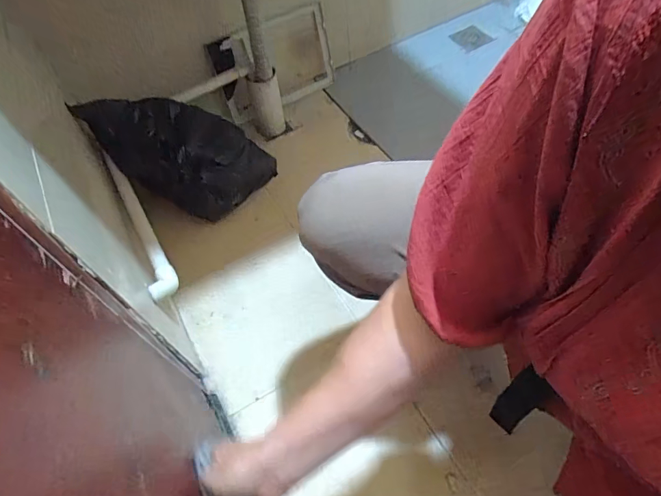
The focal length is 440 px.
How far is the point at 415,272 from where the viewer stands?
0.320m

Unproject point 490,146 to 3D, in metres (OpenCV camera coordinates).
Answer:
(0.093, -0.059, 0.253)

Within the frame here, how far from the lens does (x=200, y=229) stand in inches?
38.60

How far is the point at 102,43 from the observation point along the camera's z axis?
1160 millimetres

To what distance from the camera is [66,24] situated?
1144 mm

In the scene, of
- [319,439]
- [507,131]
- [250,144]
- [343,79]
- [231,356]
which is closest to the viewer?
[507,131]

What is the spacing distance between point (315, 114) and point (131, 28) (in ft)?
1.677

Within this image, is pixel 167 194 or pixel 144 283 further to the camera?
pixel 167 194

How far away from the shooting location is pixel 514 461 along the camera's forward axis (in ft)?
2.197

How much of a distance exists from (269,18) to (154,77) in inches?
15.56

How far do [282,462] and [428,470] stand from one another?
14.75 inches

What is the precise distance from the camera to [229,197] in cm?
95.2

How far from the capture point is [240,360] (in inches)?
33.00

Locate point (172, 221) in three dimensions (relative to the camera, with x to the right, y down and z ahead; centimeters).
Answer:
(-34.6, -5.8, 95.8)

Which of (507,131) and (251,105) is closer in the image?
(507,131)

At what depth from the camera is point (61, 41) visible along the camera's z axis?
3.884 ft

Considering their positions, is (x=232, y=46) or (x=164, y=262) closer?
(x=164, y=262)

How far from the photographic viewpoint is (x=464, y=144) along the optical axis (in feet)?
0.978

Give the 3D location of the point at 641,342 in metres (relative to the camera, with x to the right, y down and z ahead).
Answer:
(0.171, 0.052, 0.240)

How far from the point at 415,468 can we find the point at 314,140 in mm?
831

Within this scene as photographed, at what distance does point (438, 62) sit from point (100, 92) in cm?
101.5

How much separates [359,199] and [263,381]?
0.475m

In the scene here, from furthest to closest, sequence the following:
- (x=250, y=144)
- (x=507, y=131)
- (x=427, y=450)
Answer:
(x=250, y=144), (x=427, y=450), (x=507, y=131)
